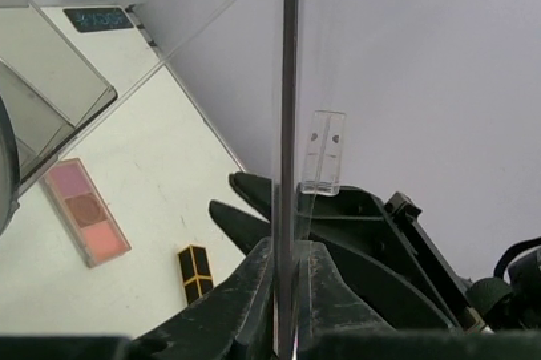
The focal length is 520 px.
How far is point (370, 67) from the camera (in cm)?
70.7
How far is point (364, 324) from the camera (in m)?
0.085
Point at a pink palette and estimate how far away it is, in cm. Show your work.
Pixel: (97, 234)
Opposite edges: (65, 222), (103, 201)
Size in pixels = sqrt((103 - 65)^2 + (222 - 201)^2) = 43 px
True size ≈ 4.2 cm
Distance from the camera = focal length * true size / size in pixels = 520 * 4.2 / 43 = 50.8 cm
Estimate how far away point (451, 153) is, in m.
0.714
